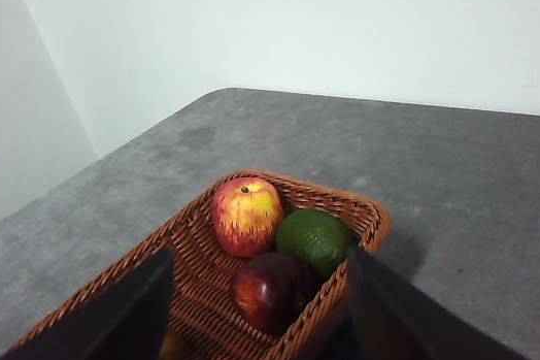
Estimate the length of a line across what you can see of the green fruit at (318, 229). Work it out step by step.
Real size ≈ 4.5 cm
Endpoints: (302, 258), (328, 214)
Apparent size = √((328 − 302)² + (258 − 214)²) = 51 px
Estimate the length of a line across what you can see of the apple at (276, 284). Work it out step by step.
Real size ≈ 6.0 cm
Endpoints: (244, 317), (300, 261)
Apparent size = √((300 − 244)² + (317 − 261)²) = 79 px
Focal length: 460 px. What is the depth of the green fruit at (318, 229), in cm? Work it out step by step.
Depth = focal length × real size / apparent size = 460 × 4.5 / 51 = 40.6 cm
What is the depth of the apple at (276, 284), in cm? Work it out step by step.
Depth = focal length × real size / apparent size = 460 × 6.0 / 79 = 34.9 cm
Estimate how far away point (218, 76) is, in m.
0.919
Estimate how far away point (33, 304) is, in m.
0.492
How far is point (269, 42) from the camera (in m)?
0.799
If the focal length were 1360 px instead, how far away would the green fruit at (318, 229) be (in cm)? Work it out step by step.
Depth = focal length × real size / apparent size = 1360 × 4.5 / 51 = 120.0 cm
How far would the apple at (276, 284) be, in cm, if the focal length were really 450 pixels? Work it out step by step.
Depth = focal length × real size / apparent size = 450 × 6.0 / 79 = 34.2 cm
